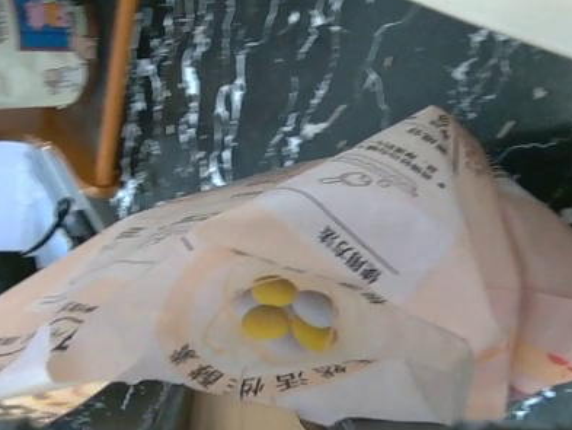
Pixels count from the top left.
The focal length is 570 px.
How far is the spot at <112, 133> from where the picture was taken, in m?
About 0.505 metres

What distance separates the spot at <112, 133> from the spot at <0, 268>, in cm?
About 16.1 centimetres

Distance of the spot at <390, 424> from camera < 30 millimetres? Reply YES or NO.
NO

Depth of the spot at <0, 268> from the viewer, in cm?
About 50.3 centimetres

